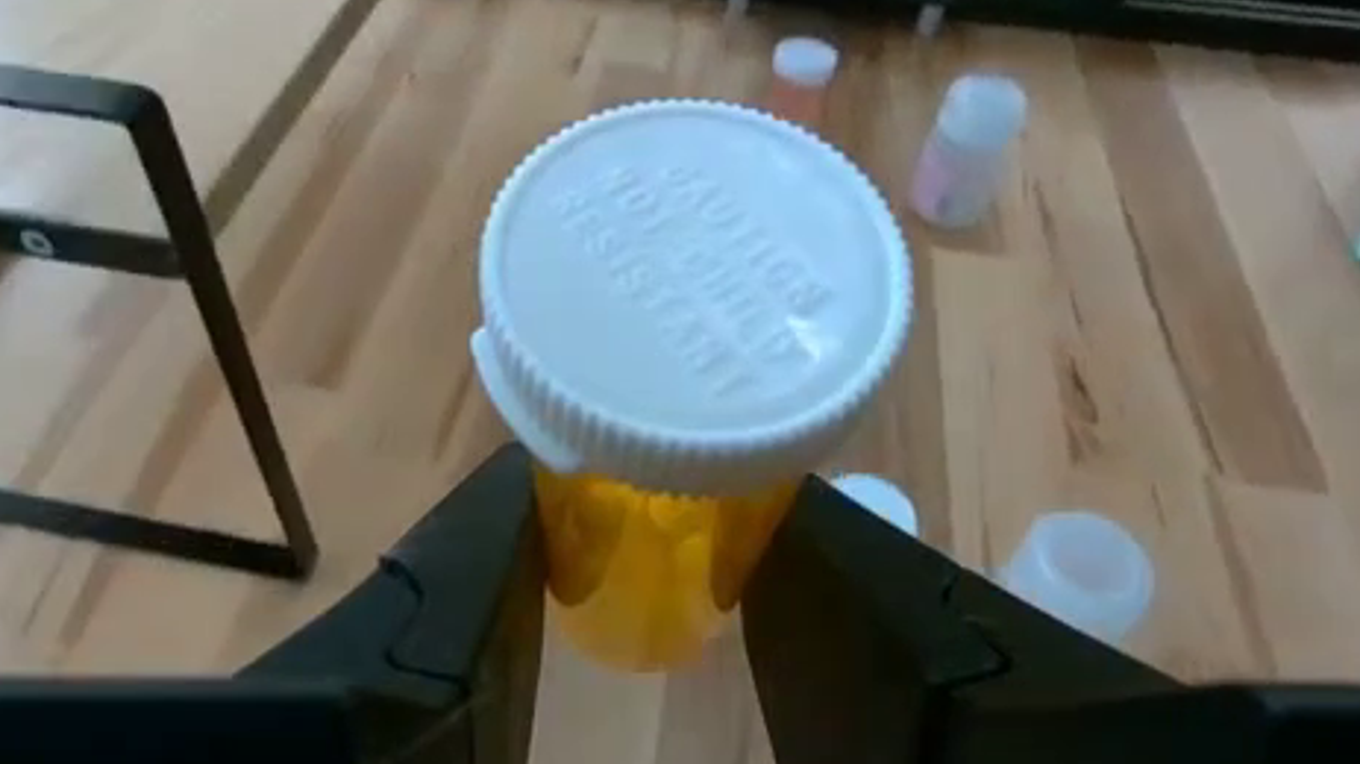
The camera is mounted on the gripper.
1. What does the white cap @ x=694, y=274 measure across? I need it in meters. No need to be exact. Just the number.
0.03
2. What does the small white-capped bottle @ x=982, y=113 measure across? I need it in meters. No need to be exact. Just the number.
0.03
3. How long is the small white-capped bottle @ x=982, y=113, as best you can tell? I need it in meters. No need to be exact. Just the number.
0.07
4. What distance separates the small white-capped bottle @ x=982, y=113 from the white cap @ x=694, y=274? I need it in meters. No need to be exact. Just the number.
0.37
